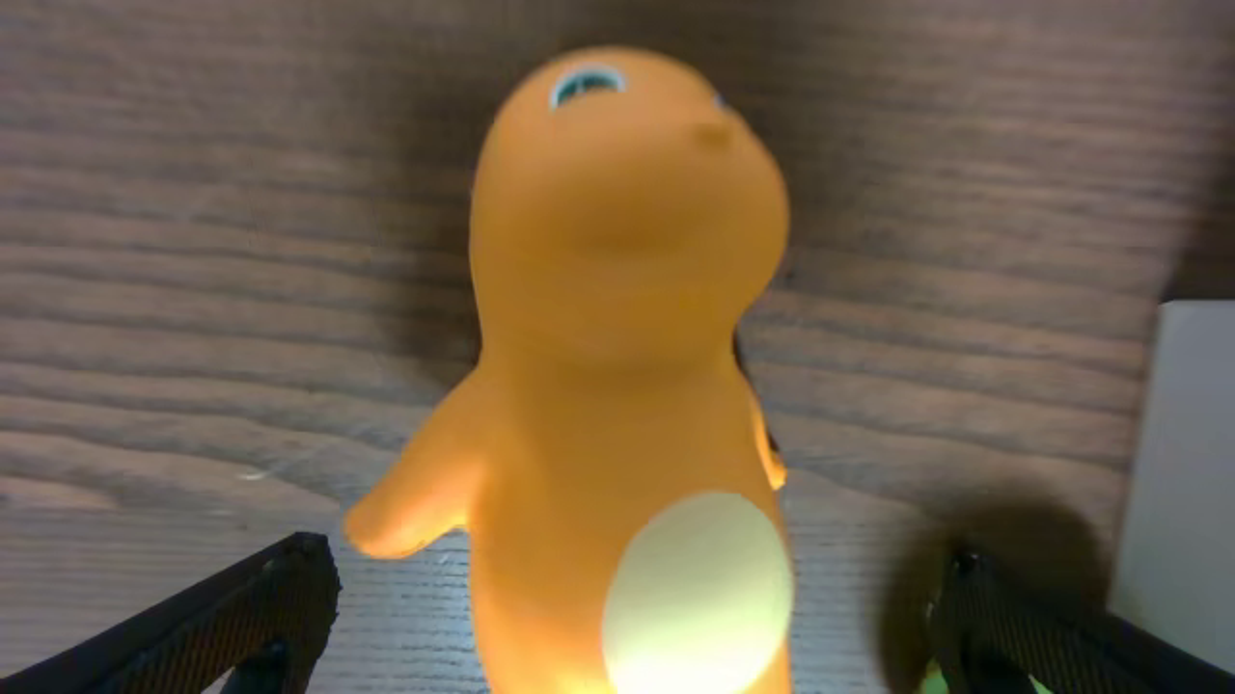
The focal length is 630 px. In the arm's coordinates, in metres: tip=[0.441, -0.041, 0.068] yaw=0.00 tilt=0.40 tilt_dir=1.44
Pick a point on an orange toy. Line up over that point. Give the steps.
Orange toy: pixel (589, 453)
Spot straight below the gripper: (613, 548)
Offset right in the picture: about -0.004 m
Offset up in the picture: about 0.014 m
Picture right, in the arm's axes = (cos(yaw), sin(yaw)) = (cos(0.00), sin(0.00)) = (1.000, 0.000)
Picture up, in the arm's axes = (-sin(yaw), cos(yaw)) = (0.000, 1.000)
Move = offset right * picture right + offset up * picture up = -0.004 * (1.000, 0.000) + 0.014 * (0.000, 1.000) = (-0.004, 0.014) m
Target = tip + move = (0.441, -0.041) + (-0.004, 0.014) = (0.437, -0.027) m
Length of the move = sqrt((-0.004)^2 + 0.014^2) = 0.015 m
Already lined up (within 0.02 m)? 0.015 < 0.02, so yes
